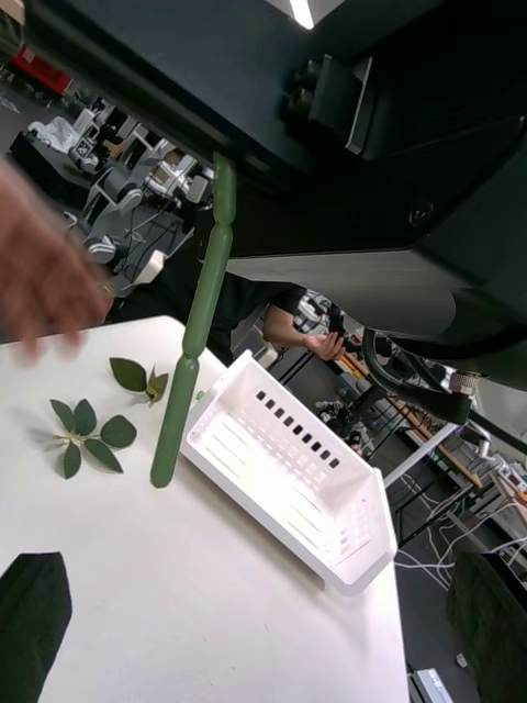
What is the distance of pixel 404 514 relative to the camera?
3.415m

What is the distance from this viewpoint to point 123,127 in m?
2.094

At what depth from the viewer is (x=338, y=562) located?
684mm

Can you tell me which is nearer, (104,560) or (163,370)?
(104,560)

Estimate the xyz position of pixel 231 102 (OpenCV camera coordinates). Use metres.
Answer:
(-0.008, -0.063, 0.109)

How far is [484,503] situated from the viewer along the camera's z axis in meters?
4.306

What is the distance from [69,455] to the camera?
18.98 inches

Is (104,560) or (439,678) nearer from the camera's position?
(104,560)

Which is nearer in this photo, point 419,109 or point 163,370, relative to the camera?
point 419,109

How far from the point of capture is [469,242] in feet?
0.263

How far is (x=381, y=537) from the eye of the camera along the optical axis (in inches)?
26.06

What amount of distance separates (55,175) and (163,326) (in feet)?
9.661

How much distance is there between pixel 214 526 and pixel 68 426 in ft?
0.761

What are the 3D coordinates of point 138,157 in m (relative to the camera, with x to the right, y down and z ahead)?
(-0.590, -0.940, 2.069)

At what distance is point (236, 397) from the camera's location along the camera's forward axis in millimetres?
853

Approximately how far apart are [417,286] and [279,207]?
0.047m

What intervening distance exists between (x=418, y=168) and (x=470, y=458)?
307.6 centimetres

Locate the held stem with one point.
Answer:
(198, 339)
